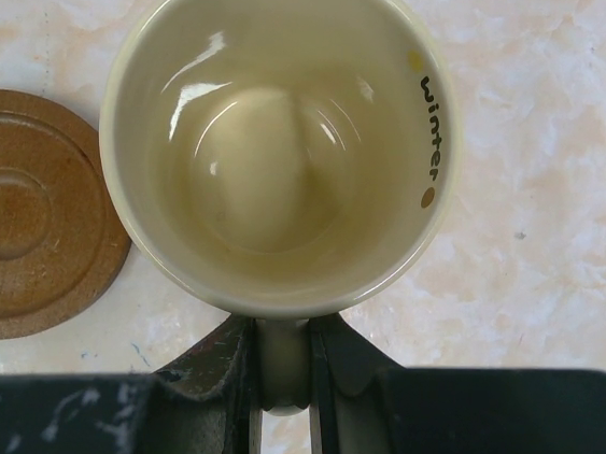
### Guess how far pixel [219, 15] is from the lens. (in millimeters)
approx. 112 mm

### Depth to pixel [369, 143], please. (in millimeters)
approx. 138 mm

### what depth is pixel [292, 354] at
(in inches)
approx. 4 in

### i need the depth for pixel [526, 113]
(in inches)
approx. 9 in

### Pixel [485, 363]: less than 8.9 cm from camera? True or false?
false

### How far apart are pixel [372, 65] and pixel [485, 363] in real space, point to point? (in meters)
approx. 0.17 m

